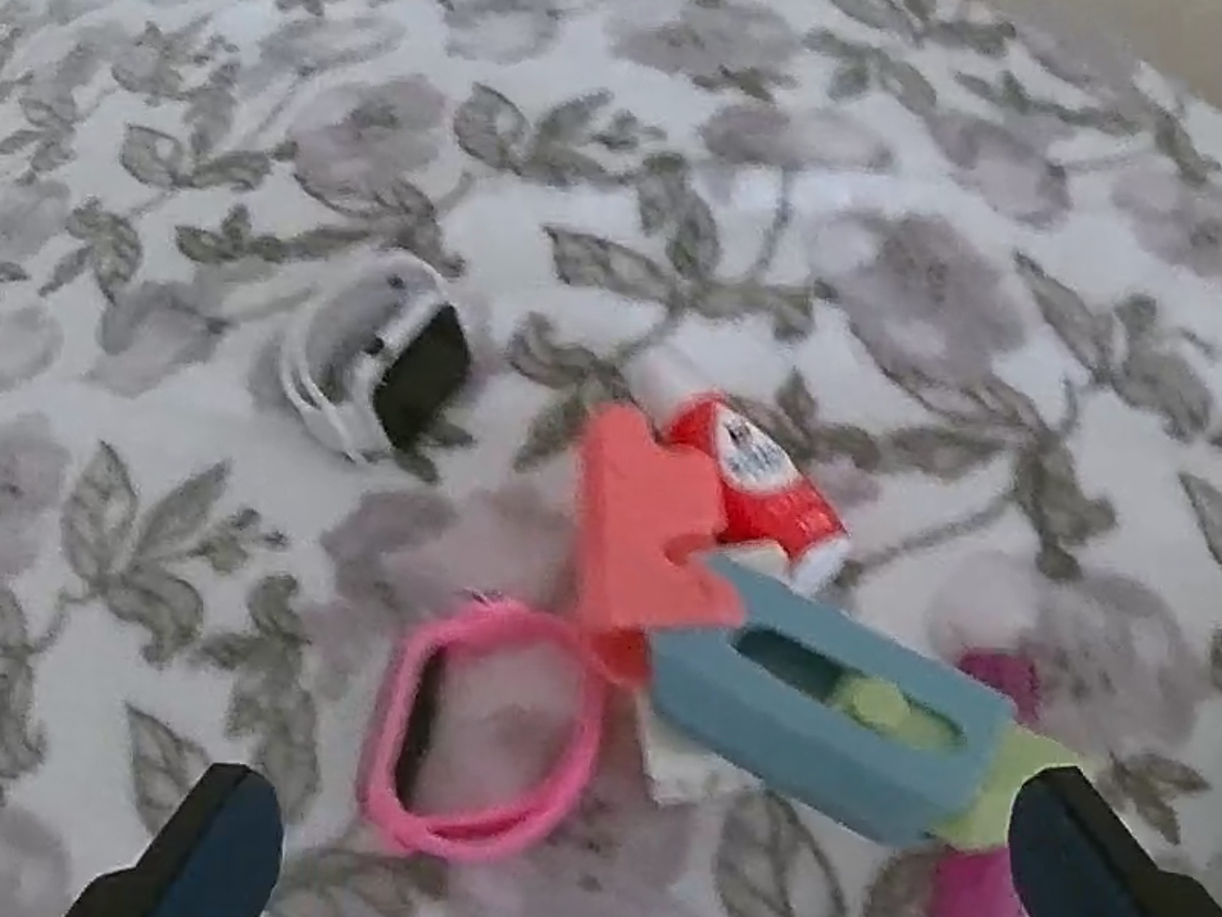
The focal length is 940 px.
I'd like to know which is nearer the camera: the white smartwatch or the pink watch. Answer: the pink watch
Would you mind estimating how wide the pink watch is, in millimeters? No need to be exact. Answer: 50 mm
the white smartwatch, width
I need it in millimeters. No need to be exact. Answer: 52 mm
